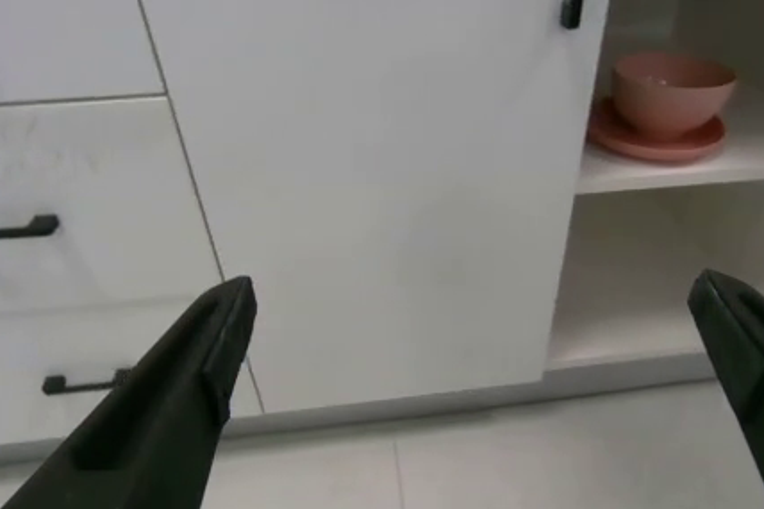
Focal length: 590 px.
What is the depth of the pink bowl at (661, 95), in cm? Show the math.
Real size ≈ 12.9 cm
Opposite edges: (613, 88), (724, 106)
Apparent size = √((724 − 613)² + (106 − 88)²) = 112 px
Distance = focal length × real size ÷ apparent size = 590 × 12.9 ÷ 112 = 68.0 cm
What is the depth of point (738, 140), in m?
0.74
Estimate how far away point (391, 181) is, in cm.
59.8
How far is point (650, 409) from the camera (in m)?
0.93
